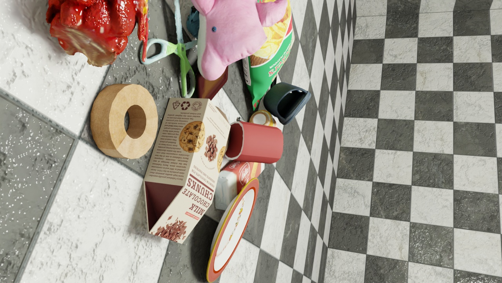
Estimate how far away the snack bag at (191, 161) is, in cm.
55.7
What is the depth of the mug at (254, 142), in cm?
76.7
